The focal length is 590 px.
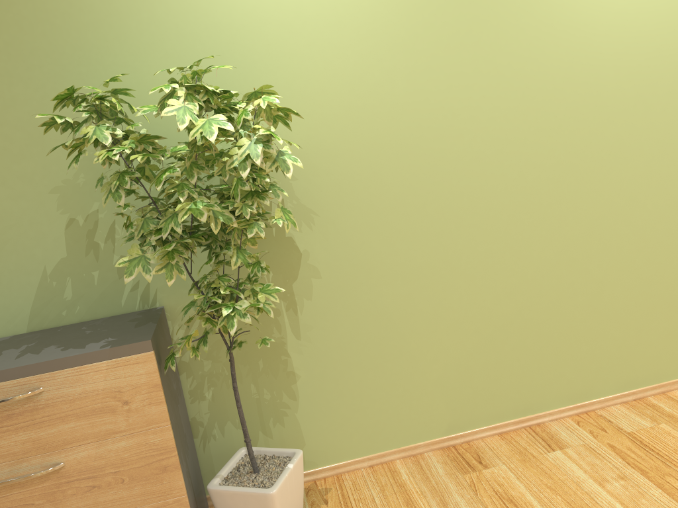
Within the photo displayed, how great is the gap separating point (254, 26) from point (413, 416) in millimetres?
1903

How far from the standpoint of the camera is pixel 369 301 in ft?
8.83

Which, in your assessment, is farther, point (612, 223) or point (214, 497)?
point (612, 223)

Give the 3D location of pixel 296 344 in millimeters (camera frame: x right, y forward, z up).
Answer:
(-191, 2661, -410)

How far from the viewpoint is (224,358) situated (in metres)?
2.61

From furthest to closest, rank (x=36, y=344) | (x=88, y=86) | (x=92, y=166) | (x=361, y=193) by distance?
(x=361, y=193), (x=92, y=166), (x=36, y=344), (x=88, y=86)

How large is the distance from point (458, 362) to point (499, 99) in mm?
1244

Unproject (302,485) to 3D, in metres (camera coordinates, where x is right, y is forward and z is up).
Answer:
(-0.15, 2.45, -0.97)

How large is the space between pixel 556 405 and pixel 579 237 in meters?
0.87

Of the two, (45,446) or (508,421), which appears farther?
(508,421)

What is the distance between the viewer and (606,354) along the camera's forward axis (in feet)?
9.78

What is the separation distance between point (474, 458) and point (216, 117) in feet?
6.38

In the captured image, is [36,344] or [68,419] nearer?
[68,419]

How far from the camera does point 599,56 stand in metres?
2.70

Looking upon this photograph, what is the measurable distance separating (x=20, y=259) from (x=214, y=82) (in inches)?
42.0

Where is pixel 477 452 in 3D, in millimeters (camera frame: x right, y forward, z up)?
(657, 2795, -947)

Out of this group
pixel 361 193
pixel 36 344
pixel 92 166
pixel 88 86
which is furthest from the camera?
pixel 361 193

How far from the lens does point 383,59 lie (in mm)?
2516

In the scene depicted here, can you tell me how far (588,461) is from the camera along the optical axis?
2.60 m

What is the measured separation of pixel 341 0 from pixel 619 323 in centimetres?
206

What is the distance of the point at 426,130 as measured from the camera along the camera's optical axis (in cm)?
261

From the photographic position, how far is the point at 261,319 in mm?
2610

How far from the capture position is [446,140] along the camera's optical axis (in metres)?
2.63
